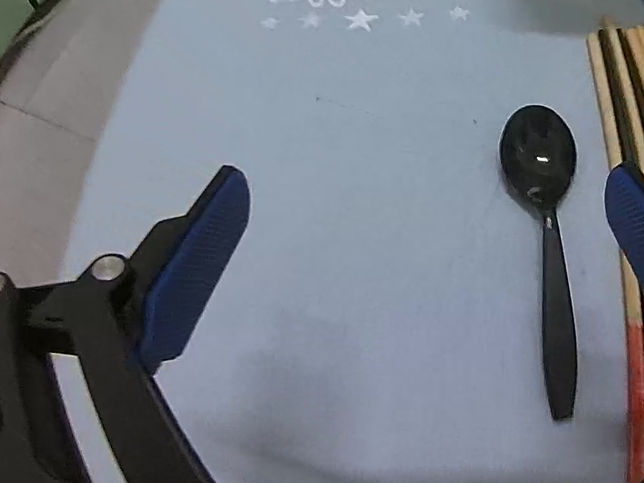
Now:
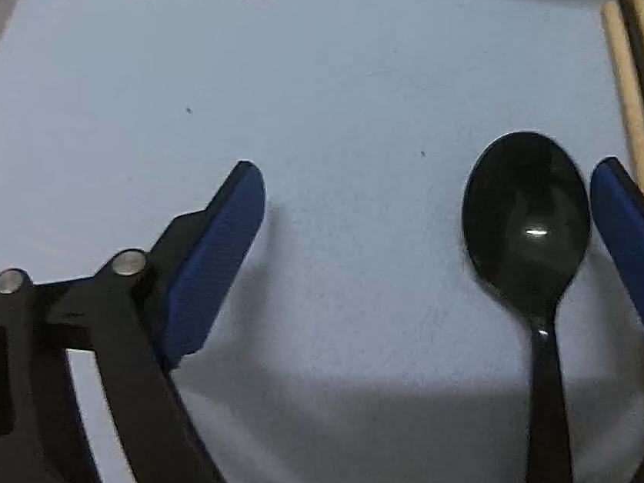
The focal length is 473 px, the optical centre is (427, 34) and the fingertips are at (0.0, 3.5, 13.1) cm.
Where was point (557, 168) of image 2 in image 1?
[555, 124]
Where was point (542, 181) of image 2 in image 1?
[545, 129]
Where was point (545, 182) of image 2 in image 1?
[547, 130]
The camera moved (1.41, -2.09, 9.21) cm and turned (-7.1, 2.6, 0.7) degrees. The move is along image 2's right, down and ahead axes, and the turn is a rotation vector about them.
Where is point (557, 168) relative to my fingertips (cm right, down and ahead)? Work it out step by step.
Same point in image 1: (555, 124)
Lens distortion: small
With the camera's turn undone = (555, 124) rotated by (7.1, -2.6, -0.7) degrees = (531, 62)
Shift in y = 62 - 168 = -106 px
Pixels from centre = 62 - 34 = 28 px
Depth = (focal length * move down - pixels from centre * move ahead) / shift = (473 * (-2.09) - 28 * 9.21) / (-106) = (-988.57 - 257.88) / (-106) = -1246.45 / (-106) = 11.8 cm
Right of the camera: about 3.4 cm
Down from the camera: about 3.5 cm
Offset = (right, down, depth) - fingertips = (3.4, 3.5, 11.8) - (0.0, 3.5, 13.1) = (3.4, 0.0, -1.3) cm
Would the fingertips close on that exact spot? maybe
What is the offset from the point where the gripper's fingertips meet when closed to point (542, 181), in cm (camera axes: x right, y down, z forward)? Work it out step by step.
Same point in image 1: (545, 129)
Lens distortion: small
With the camera's turn undone = (545, 129) rotated by (7.1, -2.6, -0.7) degrees = (521, 67)
Shift in y = 67 - 181 = -114 px
Pixels from centre = 67 - 34 = 33 px
Depth = (focal length * move down - pixels from centre * move ahead) / shift = (473 * (-2.09) - 33 * 9.21) / (-114) = (-988.57 - 303.93) / (-114) = -1292.5 / (-114) = 11.3 cm
Right of the camera: about 2.9 cm
Down from the camera: about 3.7 cm
Offset = (right, down, depth) - fingertips = (2.9, 3.7, 11.3) - (0.0, 3.5, 13.1) = (2.9, 0.2, -1.8) cm
Would the fingertips close on that exact spot? maybe
